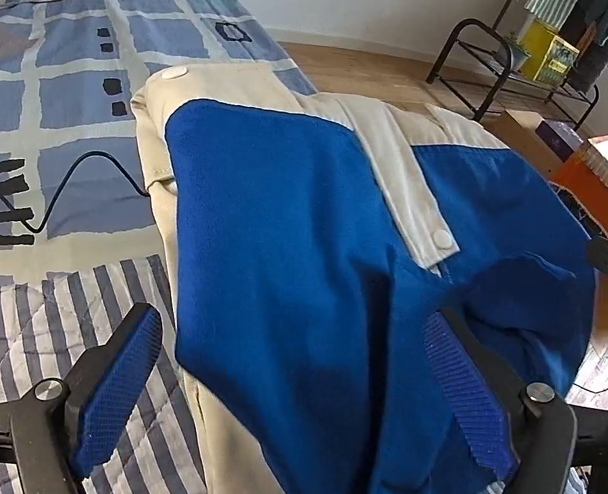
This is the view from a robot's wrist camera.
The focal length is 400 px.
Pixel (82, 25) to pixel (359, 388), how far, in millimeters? approx. 632 mm
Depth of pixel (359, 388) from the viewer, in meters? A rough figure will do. approx. 0.16 m
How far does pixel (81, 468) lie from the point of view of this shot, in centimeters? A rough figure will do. approx. 6 cm
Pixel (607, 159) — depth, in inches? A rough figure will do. approx. 41 in
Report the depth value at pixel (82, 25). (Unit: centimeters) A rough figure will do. approx. 48 cm
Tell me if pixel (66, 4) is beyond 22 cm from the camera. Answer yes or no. yes
